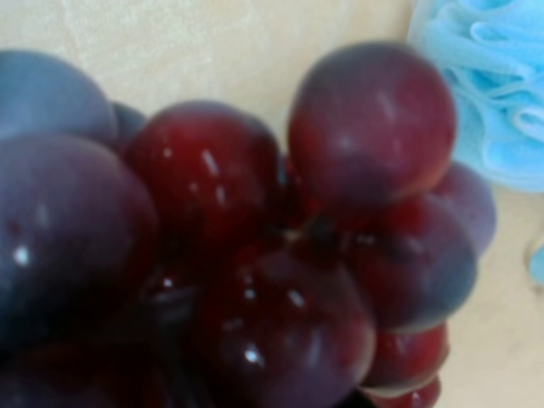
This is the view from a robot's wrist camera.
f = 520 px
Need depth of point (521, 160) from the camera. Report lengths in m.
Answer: 0.234 metres
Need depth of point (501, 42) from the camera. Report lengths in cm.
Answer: 21.9 centimetres
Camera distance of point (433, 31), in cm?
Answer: 23.8 centimetres
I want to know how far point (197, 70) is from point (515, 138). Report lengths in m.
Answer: 0.155 metres
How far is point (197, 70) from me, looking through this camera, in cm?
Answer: 26.7 centimetres
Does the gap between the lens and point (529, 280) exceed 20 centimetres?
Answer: yes
